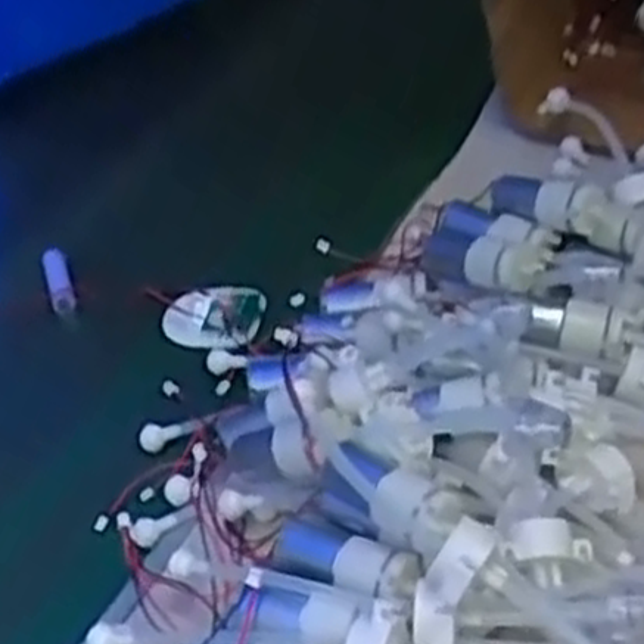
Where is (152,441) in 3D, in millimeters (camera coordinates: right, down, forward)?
(-88, 62, 610)

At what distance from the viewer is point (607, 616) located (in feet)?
1.402

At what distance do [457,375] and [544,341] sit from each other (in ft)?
0.172

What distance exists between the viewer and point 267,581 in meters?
0.466

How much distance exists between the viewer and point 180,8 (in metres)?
0.937

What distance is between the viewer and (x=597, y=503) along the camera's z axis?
51.3cm

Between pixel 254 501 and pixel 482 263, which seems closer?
pixel 254 501

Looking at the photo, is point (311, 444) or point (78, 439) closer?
point (311, 444)

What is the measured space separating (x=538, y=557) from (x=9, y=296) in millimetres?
400

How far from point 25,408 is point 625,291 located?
1.079ft

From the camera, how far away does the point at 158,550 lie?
55.7cm

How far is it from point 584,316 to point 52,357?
305 millimetres

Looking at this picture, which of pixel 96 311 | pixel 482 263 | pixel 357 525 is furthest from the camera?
pixel 96 311

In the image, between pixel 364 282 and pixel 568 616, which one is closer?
pixel 568 616

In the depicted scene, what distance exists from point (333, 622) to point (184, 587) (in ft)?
0.252

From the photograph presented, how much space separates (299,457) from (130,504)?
11.8 cm

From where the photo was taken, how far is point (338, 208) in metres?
1.198

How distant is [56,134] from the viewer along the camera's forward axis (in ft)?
2.695

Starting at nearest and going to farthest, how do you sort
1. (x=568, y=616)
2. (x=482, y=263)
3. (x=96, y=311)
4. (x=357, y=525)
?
(x=568, y=616), (x=357, y=525), (x=482, y=263), (x=96, y=311)

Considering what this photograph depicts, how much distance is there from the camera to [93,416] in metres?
0.639

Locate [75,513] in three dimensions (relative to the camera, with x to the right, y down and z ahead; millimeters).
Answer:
(-124, 97, 590)

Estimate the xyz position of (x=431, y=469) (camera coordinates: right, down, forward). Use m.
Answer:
(0.048, 0.064, 0.511)

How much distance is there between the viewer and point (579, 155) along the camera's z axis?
0.749 metres
